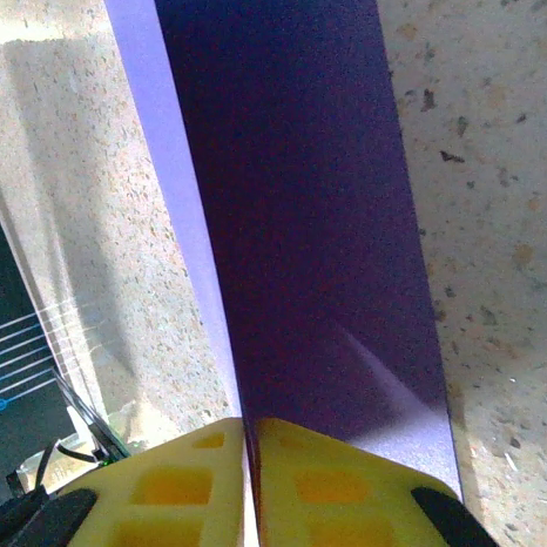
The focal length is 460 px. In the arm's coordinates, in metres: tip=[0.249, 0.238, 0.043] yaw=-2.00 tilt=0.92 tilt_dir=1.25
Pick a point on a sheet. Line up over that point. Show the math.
Sheet: at (302, 218)
Where the gripper would land: (343, 380)
Error right in the image ≈ -0.014 m
Error up in the image ≈ 0.036 m
Image right, in the arm's axes = (cos(yaw), sin(yaw)) = (cos(-2.00), sin(-2.00)) = (-0.416, -0.909)
Image up, in the arm's axes = (-sin(yaw), cos(yaw)) = (0.909, -0.416)
Move = error right × image right + error up × image up = -0.014 × (-0.416, -0.909) + 0.036 × (0.909, -0.416) = (0.039, -0.002) m
Target = tip + move = (0.249, 0.238) + (0.039, -0.002) = (0.288, 0.236) m
Length of the move = √(0.039² + (-0.002)²) = 0.039 m
Already lined up (within 0.02 m)? 0.039 ≥ 0.02, so no
